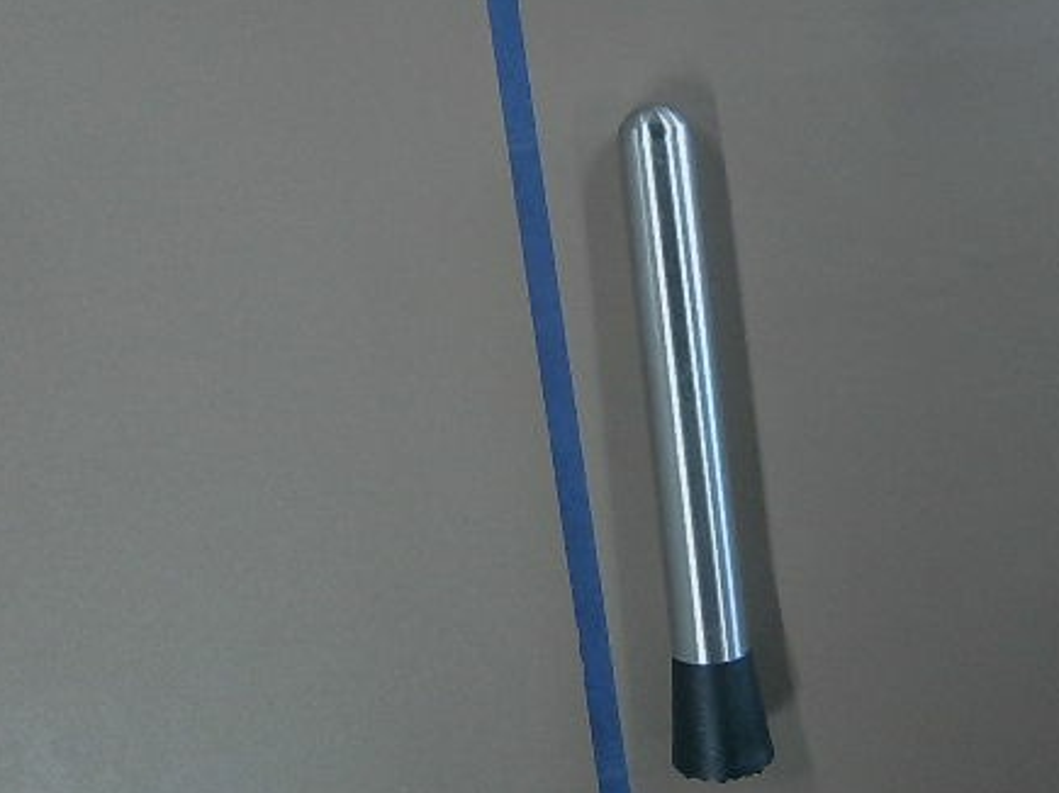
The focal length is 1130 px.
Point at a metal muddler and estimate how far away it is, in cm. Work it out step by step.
Pixel: (719, 713)
Edges: (668, 108), (725, 780)
Size in the image = sqrt((725 - 668)^2 + (780 - 108)^2) = 674 px
Physical size ≈ 20.9 cm
Depth = focal length * physical size / size in the image = 1130 * 20.9 / 674 = 35.0 cm
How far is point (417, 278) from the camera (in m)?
0.364
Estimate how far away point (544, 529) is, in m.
0.368
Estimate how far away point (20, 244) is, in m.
0.357
